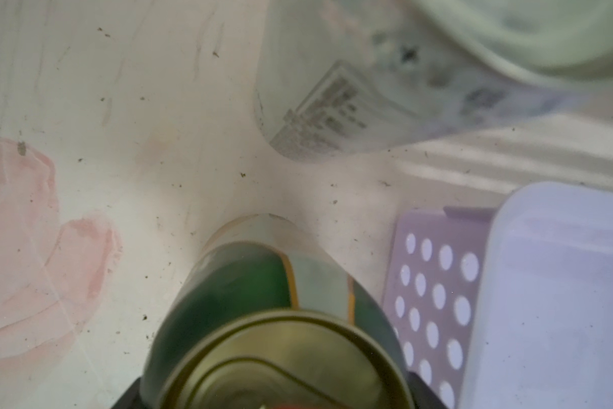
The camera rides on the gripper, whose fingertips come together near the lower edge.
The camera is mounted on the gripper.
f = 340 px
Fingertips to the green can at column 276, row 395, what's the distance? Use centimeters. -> 3.3cm
